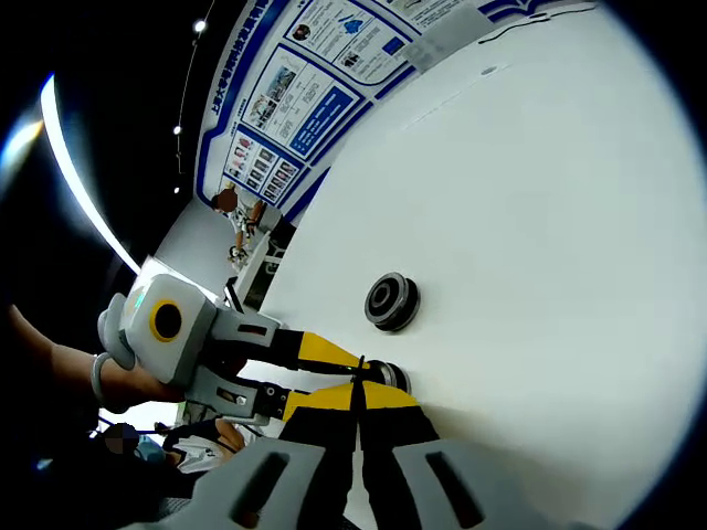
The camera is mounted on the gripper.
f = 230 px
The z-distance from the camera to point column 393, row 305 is 0.5 ft.
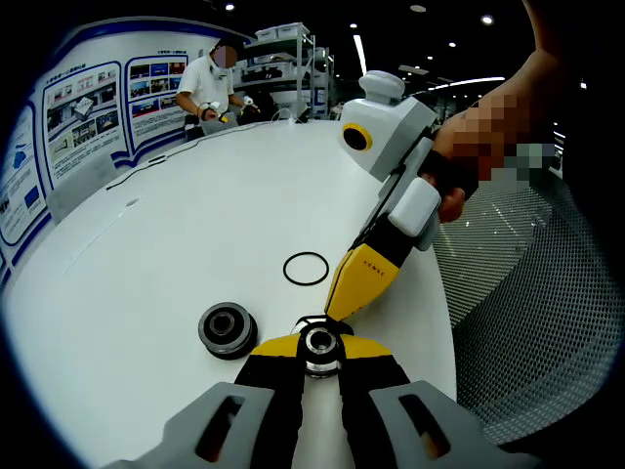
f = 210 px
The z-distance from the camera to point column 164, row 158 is 2.2 ft.
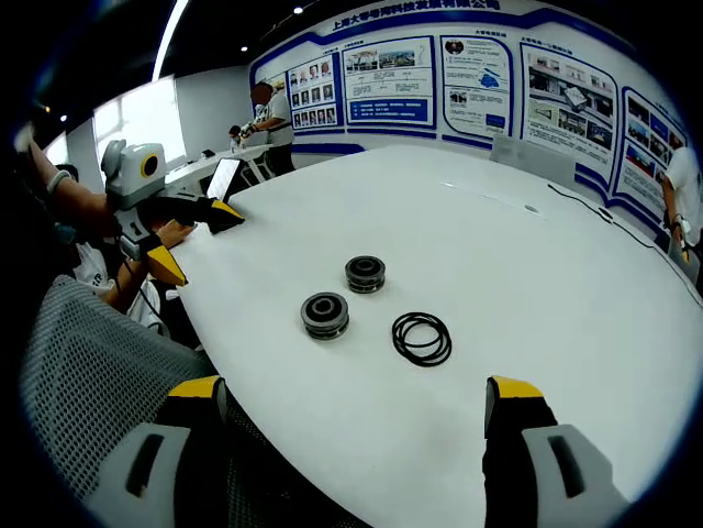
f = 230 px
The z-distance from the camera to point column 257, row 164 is 6.3 ft.
